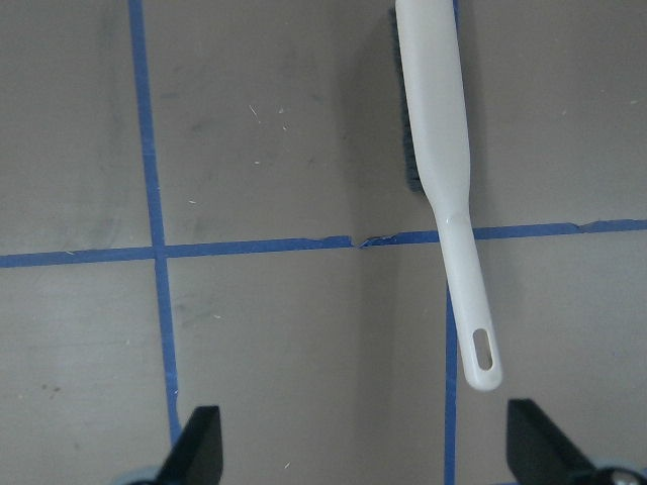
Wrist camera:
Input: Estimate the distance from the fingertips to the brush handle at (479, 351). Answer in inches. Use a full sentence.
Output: The straight-line distance between the gripper tips and the brush handle at (479, 351) is 7.0 inches.
